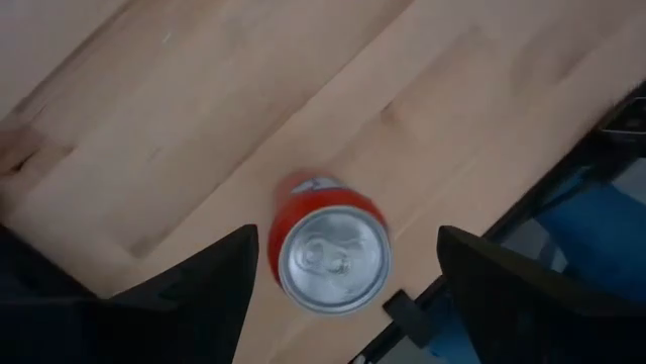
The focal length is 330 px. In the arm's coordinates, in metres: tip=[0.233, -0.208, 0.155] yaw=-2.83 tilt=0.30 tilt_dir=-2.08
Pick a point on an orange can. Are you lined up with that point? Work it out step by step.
Orange can: pixel (331, 255)
Going straight down, the gripper lands at: (323, 210)
Error right in the image ≈ 0.004 m
Error up in the image ≈ -0.021 m
Image right, in the arm's axes = (cos(yaw), sin(yaw)) = (cos(-2.83), sin(-2.83)) = (-0.952, -0.307)
Image up, in the arm's axes = (-sin(yaw), cos(yaw)) = (0.307, -0.952)
Move = error right × image right + error up × image up = 0.004 × (-0.952, -0.307) + (-0.021) × (0.307, -0.952) = (-0.010, 0.019) m
New position = tip + move = (0.233, -0.208) + (-0.010, 0.019) = (0.223, -0.189) m
Length of the move = √((-0.010)² + 0.019²) = 0.021 m
Lined up (within 0.02 m)? 0.021 ≥ 0.02, so no
